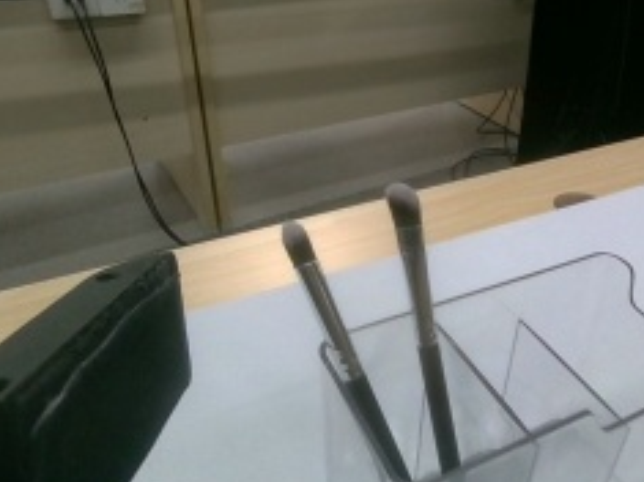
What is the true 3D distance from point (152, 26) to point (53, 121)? 285 millimetres
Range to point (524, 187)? 511 millimetres
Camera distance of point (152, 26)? 1294 millimetres
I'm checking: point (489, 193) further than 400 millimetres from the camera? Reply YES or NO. YES
